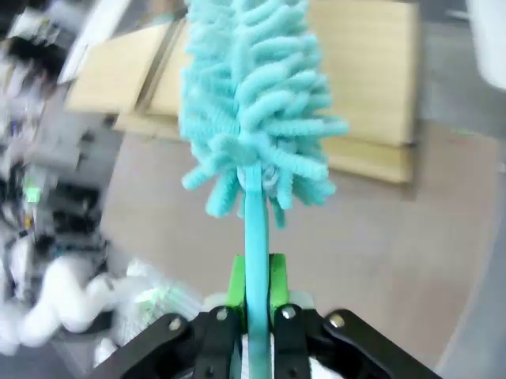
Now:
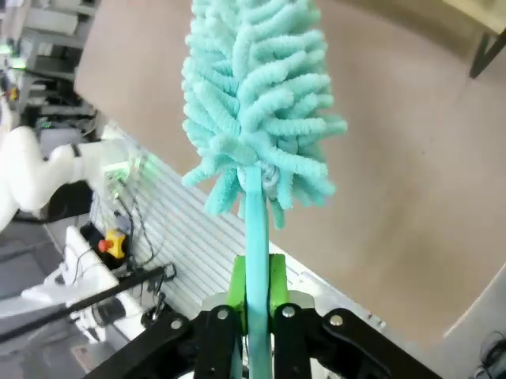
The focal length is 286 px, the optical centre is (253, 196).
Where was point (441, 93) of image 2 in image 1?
[382, 220]
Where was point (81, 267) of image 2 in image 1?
out of view
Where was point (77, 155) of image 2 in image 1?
[110, 289]
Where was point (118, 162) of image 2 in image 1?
[145, 295]
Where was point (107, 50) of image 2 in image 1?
[129, 202]
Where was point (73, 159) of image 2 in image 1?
[108, 292]
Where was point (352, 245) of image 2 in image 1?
hidden
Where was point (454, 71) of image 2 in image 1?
[389, 201]
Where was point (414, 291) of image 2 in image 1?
hidden
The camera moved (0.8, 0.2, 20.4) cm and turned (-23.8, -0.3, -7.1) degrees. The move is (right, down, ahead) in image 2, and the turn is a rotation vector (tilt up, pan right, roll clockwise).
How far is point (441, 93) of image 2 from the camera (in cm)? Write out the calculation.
Match in image 1: (382, 220)
Lens distortion: too large to triangulate
Estimated depth: about 33.1 cm
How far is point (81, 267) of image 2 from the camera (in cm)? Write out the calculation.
Match in image 1: out of view, so can't triangulate
Estimated depth: about 94.3 cm
